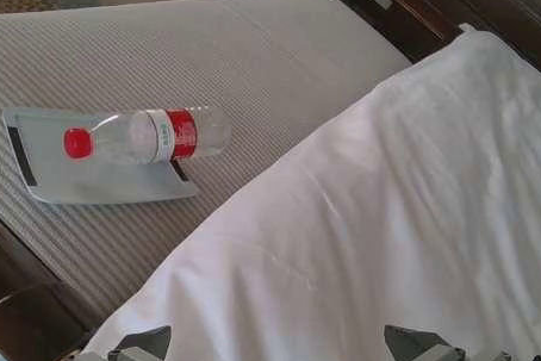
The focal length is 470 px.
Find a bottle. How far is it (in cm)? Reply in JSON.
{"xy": [134, 137], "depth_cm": 53.7}
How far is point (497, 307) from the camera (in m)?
0.443
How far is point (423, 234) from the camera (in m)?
0.438
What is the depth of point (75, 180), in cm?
50.1
